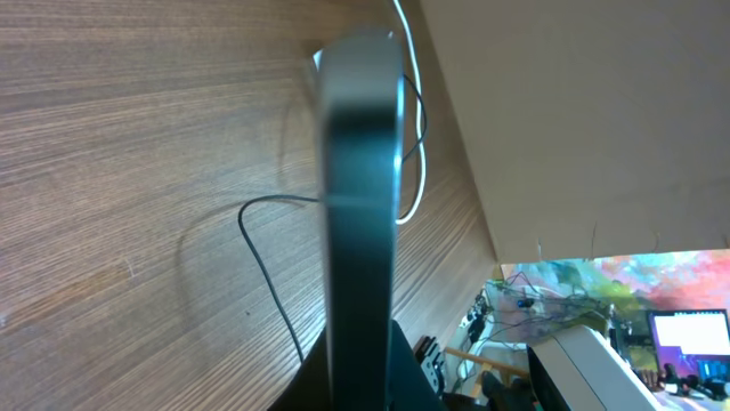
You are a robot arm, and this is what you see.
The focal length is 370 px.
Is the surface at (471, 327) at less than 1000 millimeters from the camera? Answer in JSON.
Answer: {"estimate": false}
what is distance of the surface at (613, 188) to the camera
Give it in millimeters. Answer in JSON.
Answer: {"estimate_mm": 747}
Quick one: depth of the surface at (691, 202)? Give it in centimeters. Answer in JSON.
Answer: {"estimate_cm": 68.2}
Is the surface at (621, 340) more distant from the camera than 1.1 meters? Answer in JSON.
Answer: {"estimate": true}
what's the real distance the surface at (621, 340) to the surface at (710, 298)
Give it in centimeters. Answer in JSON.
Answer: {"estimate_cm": 47.2}
